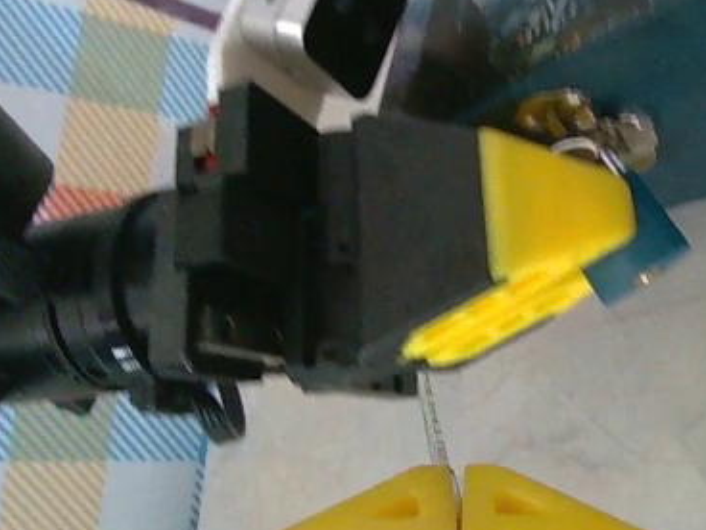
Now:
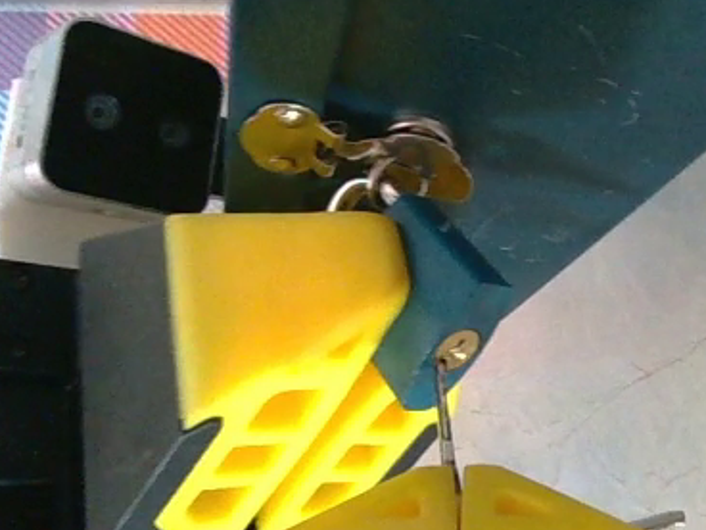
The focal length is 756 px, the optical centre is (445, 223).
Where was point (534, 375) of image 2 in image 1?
hidden
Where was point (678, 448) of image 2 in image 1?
[633, 375]
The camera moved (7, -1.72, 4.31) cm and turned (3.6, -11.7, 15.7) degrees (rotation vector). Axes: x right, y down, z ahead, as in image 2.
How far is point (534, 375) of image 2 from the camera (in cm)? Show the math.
In image 1: hidden, so can't triangulate
Estimated depth ≈ 28.2 cm
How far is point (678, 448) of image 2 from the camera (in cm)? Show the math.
In image 1: (633, 375)
Lens distortion: small
Corrected for the turn = (633, 375) rotated by (-3.6, 11.7, -15.7) degrees = (856, 355)
Disparity in x = 856 − 678 = 178 px
Pixels from centre = 856 − 445 = 411 px
Depth = (focal length × move right − pixels from centre × move ahead) / disparity = (756 × 7 − 411 × 4.31) / 178 = (5292 − 1771.41) / 178 = 3520.59 / 178 = 19.8 cm
